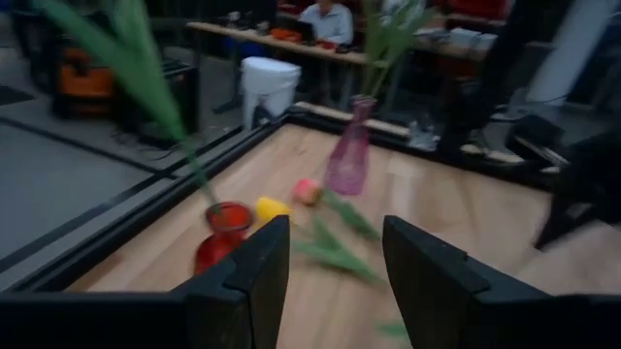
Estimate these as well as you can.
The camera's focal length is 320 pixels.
Q: If a vertical line swept across the image from left to right, which would it hit last: the pink vase at 347,161 or the red vase at 229,223?
A: The pink vase
Q: Imagine showing someone this image flipped left-to-right; which object would they see farther right, the pink vase at 347,161 or the red vase at 229,223?
A: The red vase
Q: For which would a laser rangefinder at the camera measure a longer light flight time: the red vase at 229,223 or the pink vase at 347,161?
A: The pink vase
